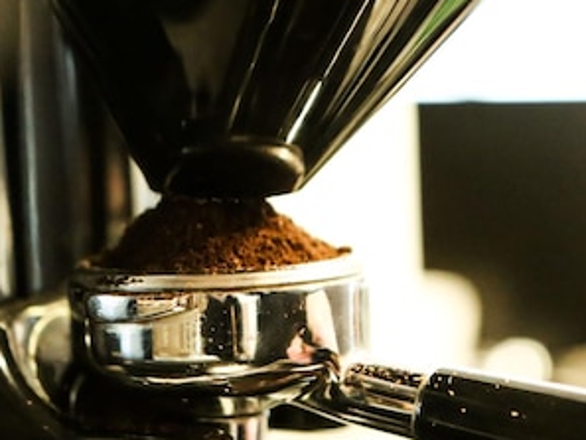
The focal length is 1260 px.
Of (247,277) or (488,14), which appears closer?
(247,277)

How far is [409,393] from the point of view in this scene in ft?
1.25

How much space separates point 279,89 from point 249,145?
0.07ft

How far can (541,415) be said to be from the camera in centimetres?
35

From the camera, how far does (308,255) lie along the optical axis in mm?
416

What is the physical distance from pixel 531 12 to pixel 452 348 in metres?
0.24

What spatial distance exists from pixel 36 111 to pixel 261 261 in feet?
0.36

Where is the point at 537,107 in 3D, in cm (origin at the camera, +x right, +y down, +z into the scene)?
(17, -8, 89)

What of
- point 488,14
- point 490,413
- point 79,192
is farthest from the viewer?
point 488,14

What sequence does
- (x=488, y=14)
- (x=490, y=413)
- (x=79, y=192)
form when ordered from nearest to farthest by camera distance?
(x=490, y=413)
(x=79, y=192)
(x=488, y=14)

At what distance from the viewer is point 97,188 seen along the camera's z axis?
48 cm

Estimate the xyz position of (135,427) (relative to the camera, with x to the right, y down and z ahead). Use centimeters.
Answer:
(-5, 7, 43)

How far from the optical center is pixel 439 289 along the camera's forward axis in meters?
0.92

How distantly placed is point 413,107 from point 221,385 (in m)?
0.54

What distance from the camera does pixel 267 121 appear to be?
0.40 m

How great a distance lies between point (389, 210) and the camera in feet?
3.05

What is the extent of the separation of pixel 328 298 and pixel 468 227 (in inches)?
20.7

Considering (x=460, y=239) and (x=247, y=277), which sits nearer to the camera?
(x=247, y=277)

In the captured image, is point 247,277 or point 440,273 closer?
point 247,277

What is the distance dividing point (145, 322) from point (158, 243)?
1.2 inches

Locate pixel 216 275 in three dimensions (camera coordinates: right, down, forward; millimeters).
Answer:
(-24, 17, 393)

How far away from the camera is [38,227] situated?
1.50 feet

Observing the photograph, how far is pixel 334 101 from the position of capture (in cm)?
40
